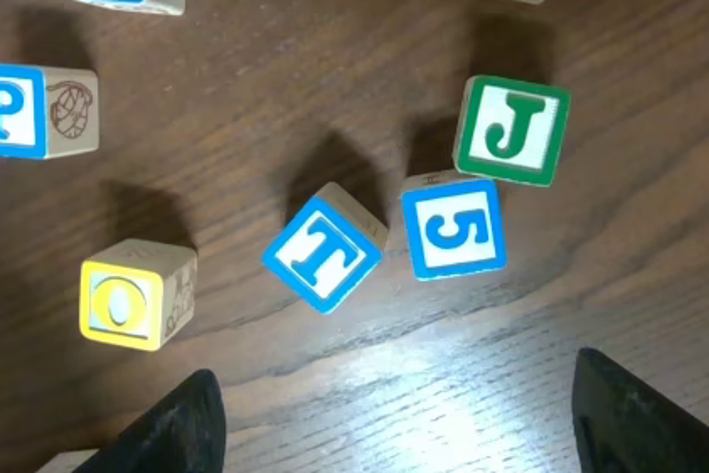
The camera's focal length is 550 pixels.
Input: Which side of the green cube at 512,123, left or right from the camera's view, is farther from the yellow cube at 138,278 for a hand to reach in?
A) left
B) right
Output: B
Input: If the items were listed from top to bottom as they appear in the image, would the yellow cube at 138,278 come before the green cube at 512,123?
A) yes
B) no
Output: B
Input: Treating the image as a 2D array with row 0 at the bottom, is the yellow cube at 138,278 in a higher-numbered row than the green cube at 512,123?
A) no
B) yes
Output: A
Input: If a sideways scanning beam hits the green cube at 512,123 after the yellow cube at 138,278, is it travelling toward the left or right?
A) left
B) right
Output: B
